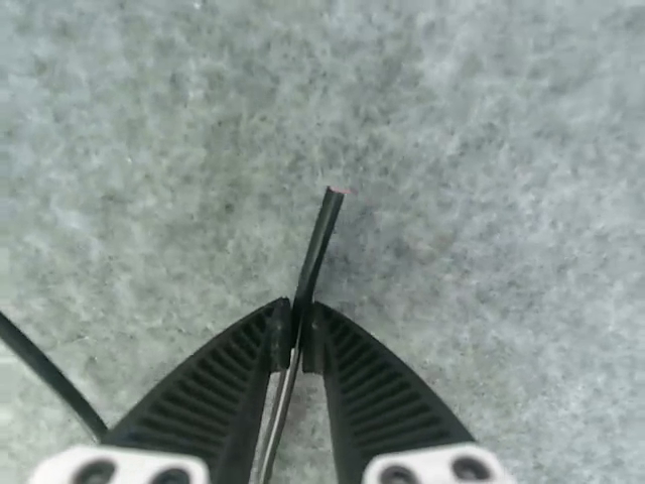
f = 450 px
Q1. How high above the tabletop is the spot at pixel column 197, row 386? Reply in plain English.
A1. It's 3.4 centimeters up.

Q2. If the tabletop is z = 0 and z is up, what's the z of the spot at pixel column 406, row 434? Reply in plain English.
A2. Its height is 4.1 centimeters.

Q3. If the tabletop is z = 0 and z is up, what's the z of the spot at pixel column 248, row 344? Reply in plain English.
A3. It's 1.9 centimeters up.

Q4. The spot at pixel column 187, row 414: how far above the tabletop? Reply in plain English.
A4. Its height is 4.1 centimeters.

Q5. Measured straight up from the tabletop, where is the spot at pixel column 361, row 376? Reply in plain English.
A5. Its height is 2.5 centimeters.

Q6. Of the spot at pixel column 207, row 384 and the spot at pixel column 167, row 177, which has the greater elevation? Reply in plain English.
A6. The spot at pixel column 207, row 384 is higher.

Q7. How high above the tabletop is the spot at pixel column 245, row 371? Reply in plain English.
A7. Its height is 2.8 centimeters.

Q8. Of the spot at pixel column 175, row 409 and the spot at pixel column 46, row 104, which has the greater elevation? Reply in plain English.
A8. The spot at pixel column 175, row 409 is higher.

